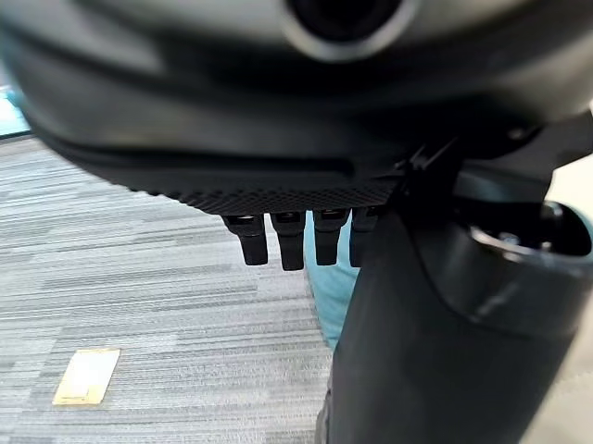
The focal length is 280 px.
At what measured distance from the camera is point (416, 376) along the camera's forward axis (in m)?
0.062

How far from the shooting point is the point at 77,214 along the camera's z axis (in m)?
0.906

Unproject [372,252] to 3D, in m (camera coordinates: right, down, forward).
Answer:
(0.016, 0.005, 0.074)

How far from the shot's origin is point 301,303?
63.3 centimetres

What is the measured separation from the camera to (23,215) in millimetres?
929

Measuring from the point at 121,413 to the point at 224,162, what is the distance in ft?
2.371

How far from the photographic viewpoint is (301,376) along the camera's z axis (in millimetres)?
544

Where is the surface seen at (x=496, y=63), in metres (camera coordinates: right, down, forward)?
(0.029, -0.026, 0.043)

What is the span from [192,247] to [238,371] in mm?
373

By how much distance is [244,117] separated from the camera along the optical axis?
51 millimetres

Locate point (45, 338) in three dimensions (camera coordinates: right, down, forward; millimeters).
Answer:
(-653, 260, 687)

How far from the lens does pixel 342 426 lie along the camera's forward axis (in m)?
0.093

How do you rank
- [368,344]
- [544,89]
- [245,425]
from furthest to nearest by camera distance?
[245,425]
[368,344]
[544,89]

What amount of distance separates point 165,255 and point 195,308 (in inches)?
8.14

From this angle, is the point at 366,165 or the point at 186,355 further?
the point at 186,355

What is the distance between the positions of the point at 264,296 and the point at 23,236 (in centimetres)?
85.2

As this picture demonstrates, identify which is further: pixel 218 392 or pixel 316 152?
pixel 218 392

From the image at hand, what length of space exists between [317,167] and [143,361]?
0.729 metres

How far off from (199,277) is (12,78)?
73.5 centimetres

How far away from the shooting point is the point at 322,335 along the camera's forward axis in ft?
1.915

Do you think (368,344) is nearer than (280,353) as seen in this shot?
Yes

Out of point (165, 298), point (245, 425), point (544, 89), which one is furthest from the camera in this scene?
point (165, 298)

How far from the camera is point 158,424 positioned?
1.768 feet
